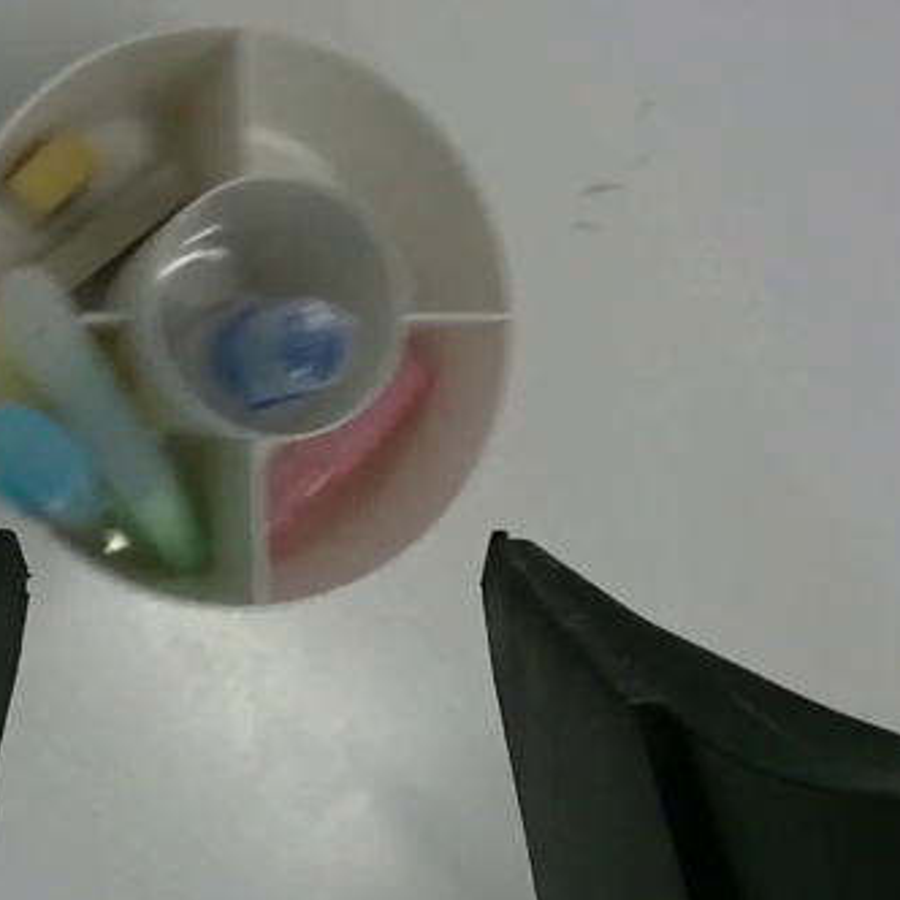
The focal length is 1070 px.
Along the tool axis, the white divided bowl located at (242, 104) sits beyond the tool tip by 15 centimeters.
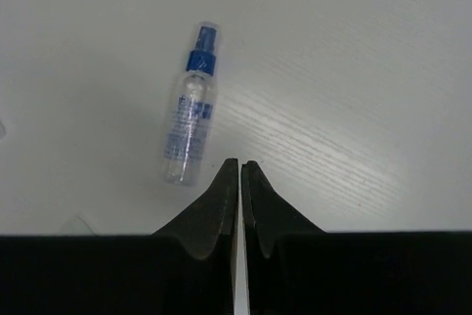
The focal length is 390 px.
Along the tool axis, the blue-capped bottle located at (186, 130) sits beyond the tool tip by 10 centimeters.
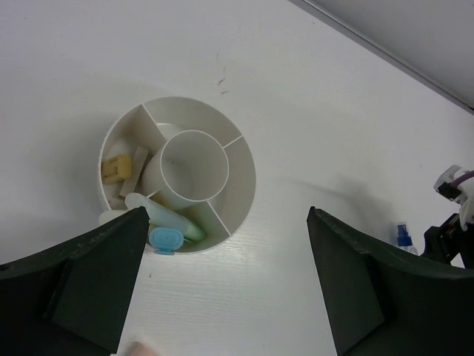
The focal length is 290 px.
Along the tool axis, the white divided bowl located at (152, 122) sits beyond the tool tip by 12 centimeters.
